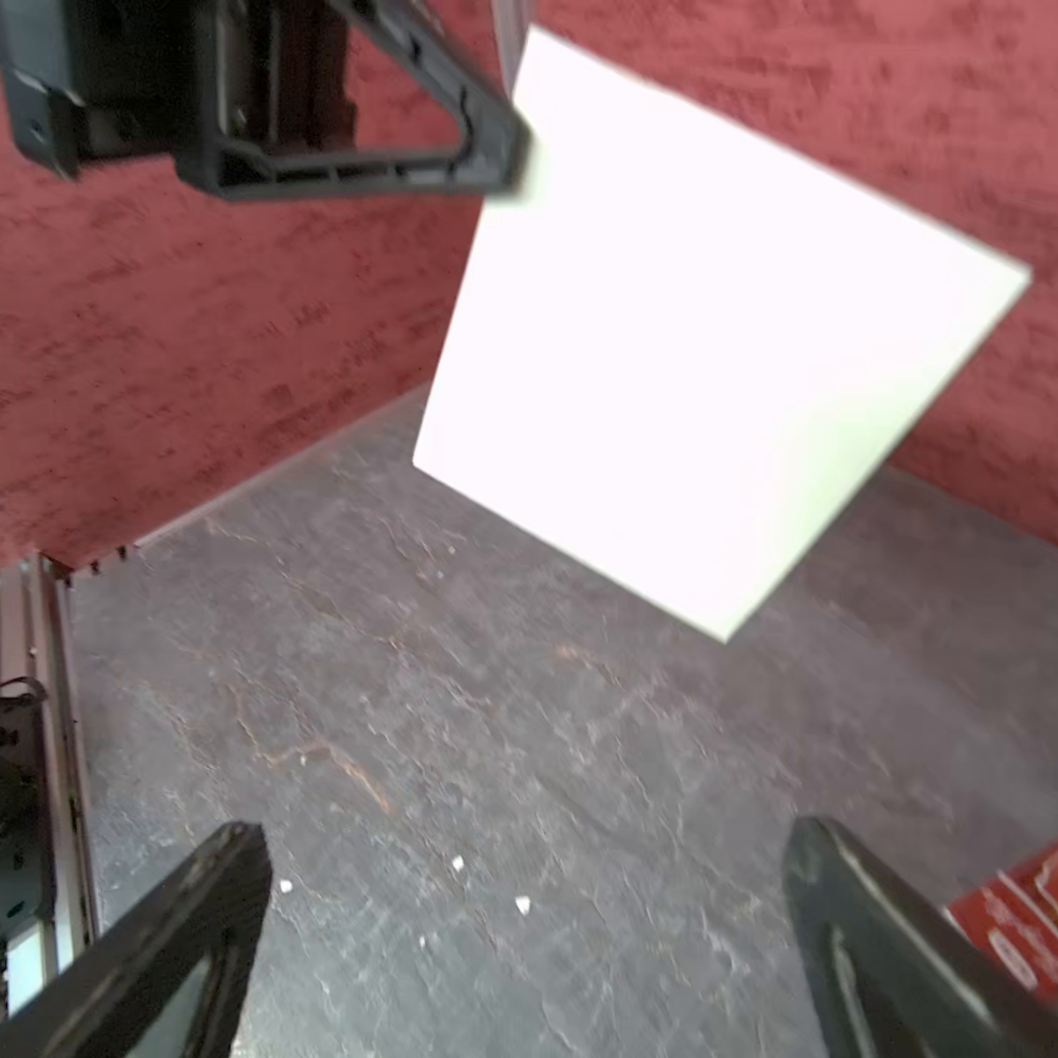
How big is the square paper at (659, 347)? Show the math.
True span: about 11.8 cm
Edges: (471, 255), (883, 458)
Span in pixels = sqrt((883 - 471)^2 + (458 - 255)^2) = 459 px
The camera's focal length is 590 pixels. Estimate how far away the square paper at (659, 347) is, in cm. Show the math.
Distance from the camera = focal length * true span / span in pixels = 590 * 11.8 / 459 = 15.2 cm
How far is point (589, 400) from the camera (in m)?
0.17
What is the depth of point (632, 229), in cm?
14.4
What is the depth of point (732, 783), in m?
0.39
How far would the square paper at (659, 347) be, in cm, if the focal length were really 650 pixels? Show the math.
Distance from the camera = focal length * true span / span in pixels = 650 * 11.8 / 459 = 16.7 cm
